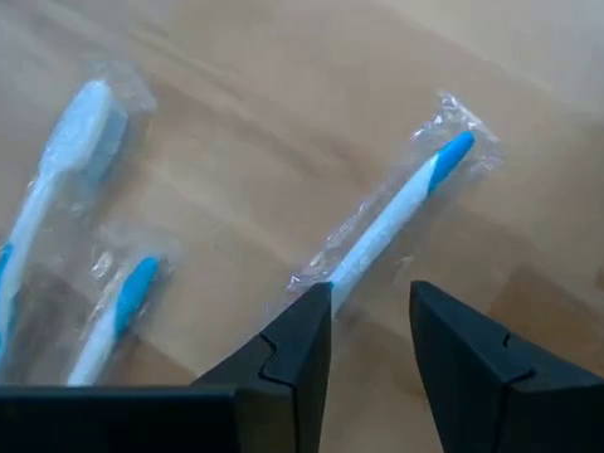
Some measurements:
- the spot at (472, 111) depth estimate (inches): 5.0
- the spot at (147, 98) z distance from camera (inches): 5.6
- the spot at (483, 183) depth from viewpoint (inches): 4.8
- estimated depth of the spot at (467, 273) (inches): 4.7
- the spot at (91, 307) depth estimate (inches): 5.3
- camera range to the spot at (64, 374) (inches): 5.2
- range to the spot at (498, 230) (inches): 4.7
